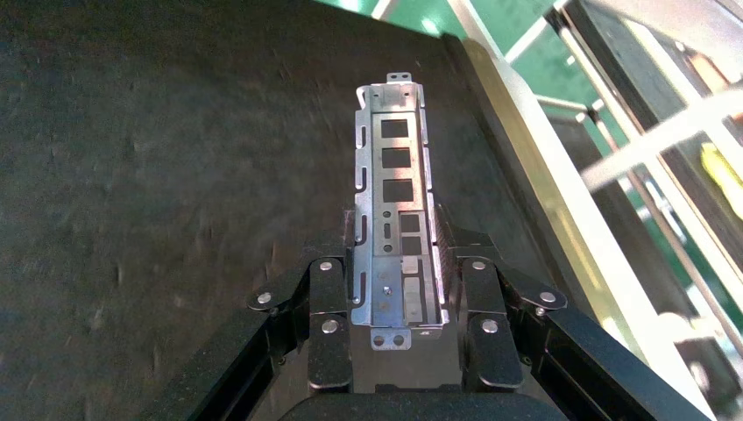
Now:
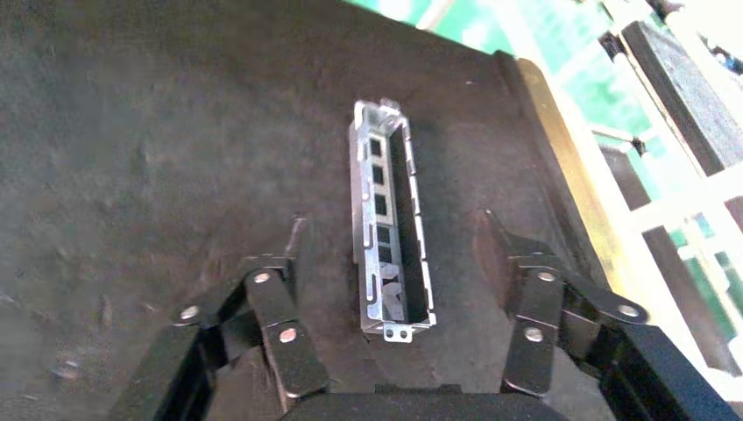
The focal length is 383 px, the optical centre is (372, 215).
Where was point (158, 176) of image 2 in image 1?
[147, 161]
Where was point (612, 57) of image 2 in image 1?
[557, 32]
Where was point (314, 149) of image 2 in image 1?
[281, 130]
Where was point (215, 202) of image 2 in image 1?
[200, 180]
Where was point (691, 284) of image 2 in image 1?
[650, 240]
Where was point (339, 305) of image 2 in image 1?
hidden
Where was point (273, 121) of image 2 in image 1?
[243, 108]
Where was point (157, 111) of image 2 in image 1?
[139, 106]
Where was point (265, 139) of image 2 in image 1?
[238, 123]
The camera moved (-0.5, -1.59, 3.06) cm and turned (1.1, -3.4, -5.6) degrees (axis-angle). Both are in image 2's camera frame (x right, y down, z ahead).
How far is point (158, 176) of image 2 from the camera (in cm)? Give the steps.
Same point in image 1: (147, 161)
Lens distortion: small
Without the rotation = (147, 161) rotated by (-1.1, 3.4, 5.6) degrees = (183, 150)
Parallax in y = 150 - 176 = -26 px
Pixels from centre = 150 - 215 = -65 px
Depth = (focal length · move down - pixels from centre · move ahead) / parallax = (383 · (-1.59) - (-65) · 3.06) / (-26) = (-608.97 - (-198.9)) / (-26) = -410.07 / (-26) = 15.8 cm
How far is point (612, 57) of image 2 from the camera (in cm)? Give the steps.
Same point in image 1: (557, 32)
Lens distortion: small
Without the rotation = (557, 32) rotated by (-1.1, 3.4, 5.6) degrees = (601, 56)
Parallax in x = 601 - 612 = -11 px
Pixels from centre = 601 - 372 = 229 px
Depth = (focal length · move right - pixels from centre · move ahead) / parallax = (383 · (-0.5) - 229 · 3.06) / (-11) = (-191.5 - 700.74) / (-11) = -892.24 / (-11) = 81.1 cm
